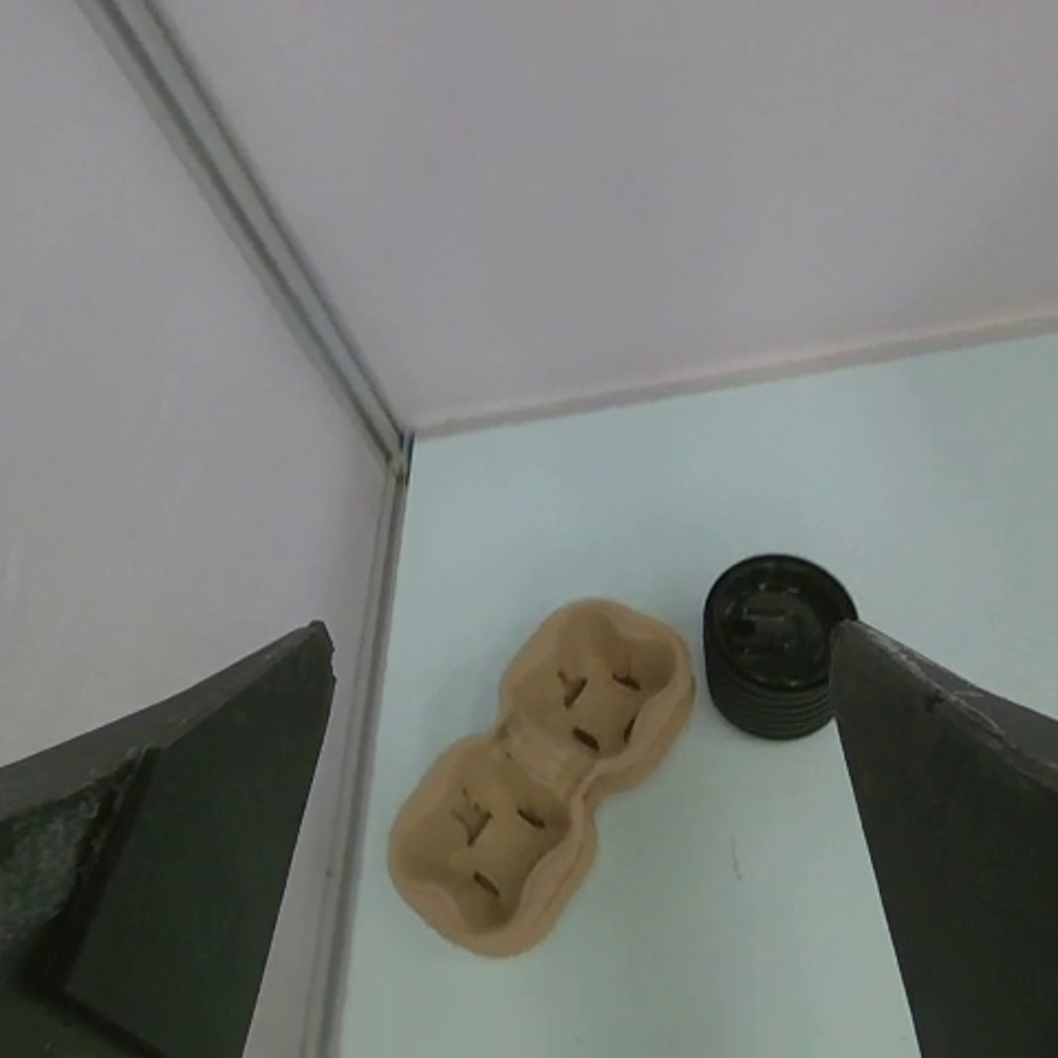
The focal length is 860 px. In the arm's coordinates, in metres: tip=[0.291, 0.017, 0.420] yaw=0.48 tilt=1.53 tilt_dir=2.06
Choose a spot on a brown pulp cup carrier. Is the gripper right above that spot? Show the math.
Brown pulp cup carrier: pixel (494, 843)
Spot straight below the gripper: (758, 1008)
Error right in the image: about -0.143 m
Error up in the image: about 0.088 m
Image right, in the arm's axes = (cos(yaw), sin(yaw)) = (cos(0.48), sin(0.48)) = (0.887, 0.462)
Image up, in the arm's axes = (-sin(yaw), cos(yaw)) = (-0.462, 0.887)
Move = error right * image right + error up * image up = -0.143 * (0.887, 0.462) + 0.088 * (-0.462, 0.887) = (-0.167, 0.012) m
Goal = tip + move = (0.291, 0.017) + (-0.167, 0.012) = (0.124, 0.029) m
Distance to move = sqrt((-0.167)^2 + 0.012^2) = 0.167 m
Lined up (within 0.02 m)? 0.167 >= 0.02, so no
